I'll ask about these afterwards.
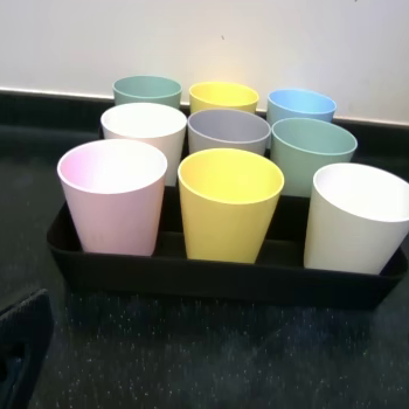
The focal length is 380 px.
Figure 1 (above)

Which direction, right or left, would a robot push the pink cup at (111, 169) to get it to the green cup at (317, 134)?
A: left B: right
B
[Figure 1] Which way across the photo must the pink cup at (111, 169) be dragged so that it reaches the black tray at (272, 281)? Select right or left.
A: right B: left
A
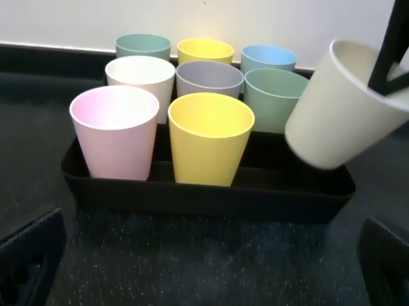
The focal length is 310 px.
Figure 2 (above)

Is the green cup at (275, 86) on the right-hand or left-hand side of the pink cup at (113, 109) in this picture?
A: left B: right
B
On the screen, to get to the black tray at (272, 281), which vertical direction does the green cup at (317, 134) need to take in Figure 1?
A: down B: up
A
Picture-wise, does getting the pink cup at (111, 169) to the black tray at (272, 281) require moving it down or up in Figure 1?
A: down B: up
A
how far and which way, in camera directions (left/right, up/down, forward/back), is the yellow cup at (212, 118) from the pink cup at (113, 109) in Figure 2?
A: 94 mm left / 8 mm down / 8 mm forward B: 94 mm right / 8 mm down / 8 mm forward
B
